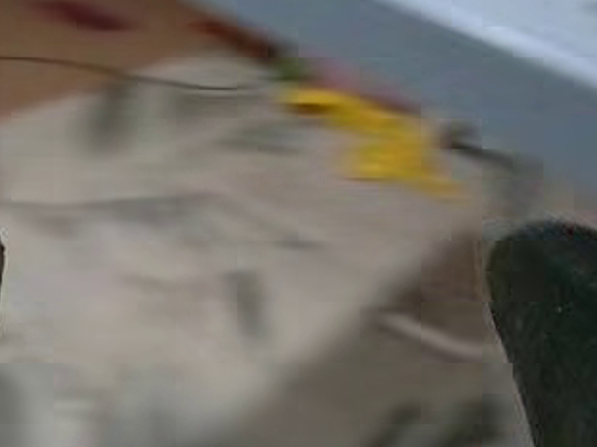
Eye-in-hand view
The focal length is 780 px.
How much deeper does the surface at (39, 344) sit in the image than the surface at (569, 42)?
A. 72 cm
B. 38 cm
C. 137 cm
-> A
Between the surface at (213, 442) and the surface at (544, 340), how far is it?
A. 44 cm
B. 92 cm
-> B
What's the range from the camera to the surface at (339, 27)?
A. 125 cm
B. 18 cm
C. 34 cm
D. 65 cm
-> C
Is the surface at (213, 442) nearer to the point the photo was taken from than the surface at (544, 340)?
A. No
B. Yes
-> A
What is the depth value of the surface at (85, 438)?
A. 46 cm
B. 93 cm
-> B
Range to the surface at (146, 425)?
A. 185 cm
B. 96 cm
C. 26 cm
D. 50 cm
-> B
